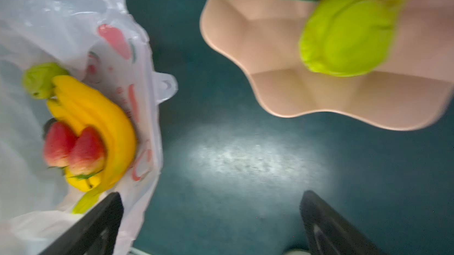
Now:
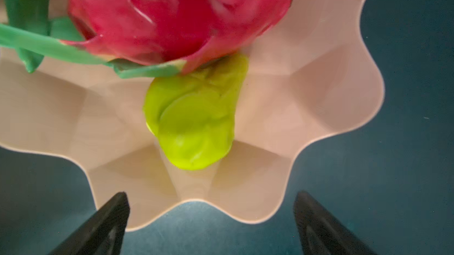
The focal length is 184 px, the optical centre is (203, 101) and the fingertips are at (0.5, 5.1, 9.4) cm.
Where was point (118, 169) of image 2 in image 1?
[269, 80]
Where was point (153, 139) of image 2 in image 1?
[297, 62]
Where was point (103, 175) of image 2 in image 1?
[260, 80]
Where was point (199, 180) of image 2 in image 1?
[337, 96]
